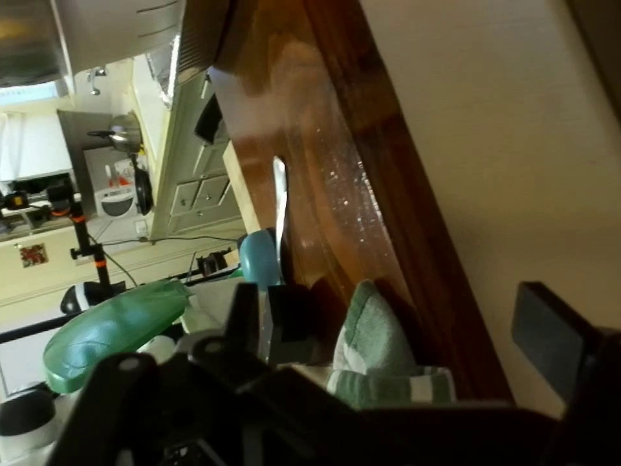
What is the distance between the camera and the wooden ledge located at (303, 116)? Measure in cm. -> 40.8cm
What's the range from the camera to the point at (54, 411)? Measure in cm. -> 81.5cm
